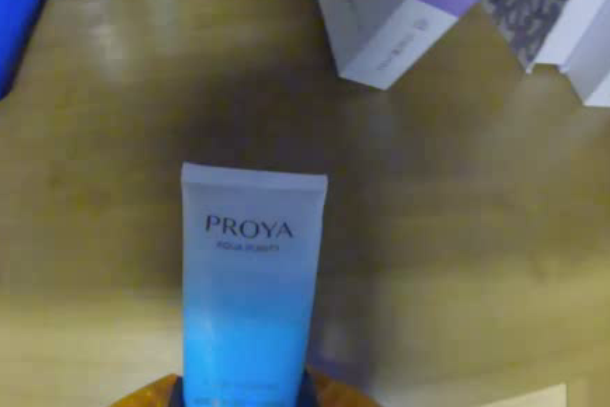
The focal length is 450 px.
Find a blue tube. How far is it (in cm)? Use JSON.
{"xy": [244, 326], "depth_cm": 11.1}
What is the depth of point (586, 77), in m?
0.20
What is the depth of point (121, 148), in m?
0.21
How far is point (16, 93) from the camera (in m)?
0.24
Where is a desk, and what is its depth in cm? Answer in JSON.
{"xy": [459, 222], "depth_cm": 18.4}
